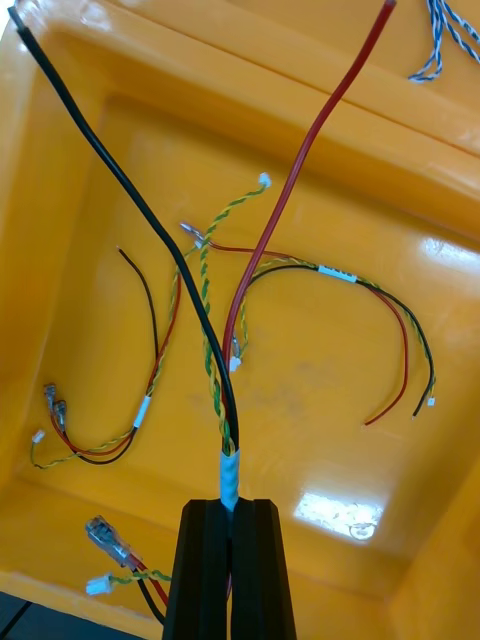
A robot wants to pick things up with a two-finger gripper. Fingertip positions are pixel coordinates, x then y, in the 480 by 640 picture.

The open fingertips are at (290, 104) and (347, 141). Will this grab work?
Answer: Yes

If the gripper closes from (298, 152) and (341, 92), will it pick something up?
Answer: No

